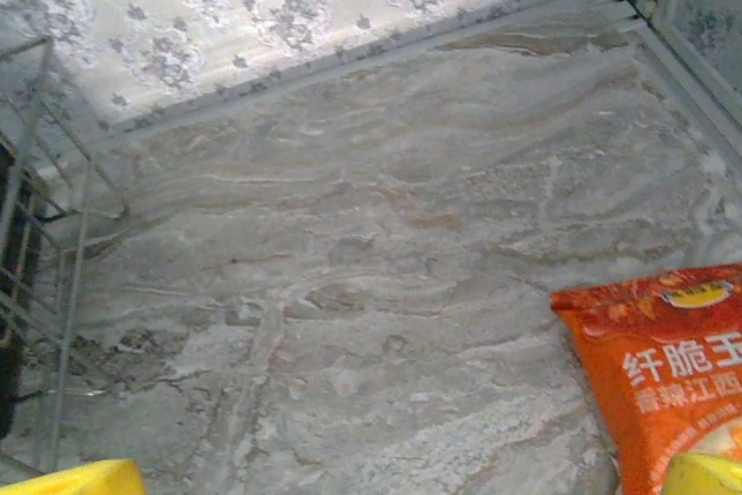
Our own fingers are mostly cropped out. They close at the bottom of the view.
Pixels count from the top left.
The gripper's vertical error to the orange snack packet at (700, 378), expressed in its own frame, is 61 millimetres down.
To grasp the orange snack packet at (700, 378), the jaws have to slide right.
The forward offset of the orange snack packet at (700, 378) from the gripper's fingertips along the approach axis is 117 millimetres.
